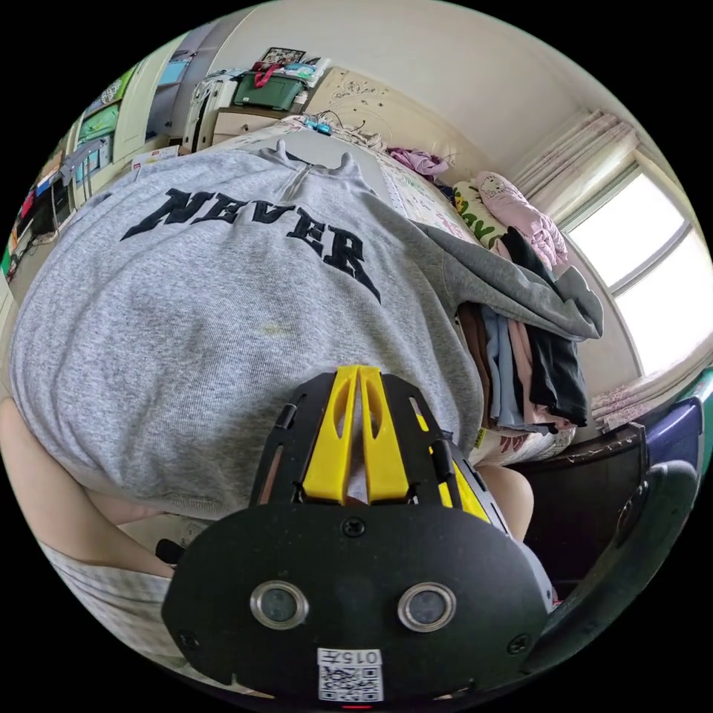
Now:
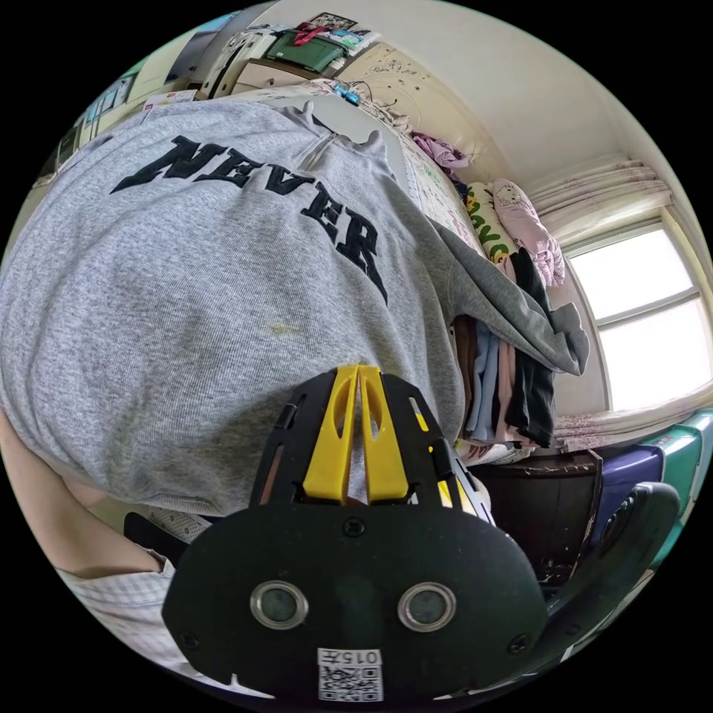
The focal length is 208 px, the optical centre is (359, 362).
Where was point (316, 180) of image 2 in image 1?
[297, 206]
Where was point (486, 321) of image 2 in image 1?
[487, 303]
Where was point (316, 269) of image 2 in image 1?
[304, 278]
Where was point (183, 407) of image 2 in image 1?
[188, 398]
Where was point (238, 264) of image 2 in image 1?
[235, 282]
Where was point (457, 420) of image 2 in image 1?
[478, 406]
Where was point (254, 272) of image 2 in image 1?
[248, 287]
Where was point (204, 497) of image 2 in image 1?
[214, 496]
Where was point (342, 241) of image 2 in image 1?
[328, 253]
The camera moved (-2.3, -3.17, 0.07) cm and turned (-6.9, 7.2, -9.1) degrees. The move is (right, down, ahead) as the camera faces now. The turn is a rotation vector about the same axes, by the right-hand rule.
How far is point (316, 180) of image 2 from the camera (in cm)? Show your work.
Match in image 1: (297, 206)
Lens distortion: too large to triangulate
Depth by eye ≈ 19.5 cm
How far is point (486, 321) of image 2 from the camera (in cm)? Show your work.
Match in image 1: (487, 303)
Lens distortion: too large to triangulate
Depth by eye ≈ 28.9 cm
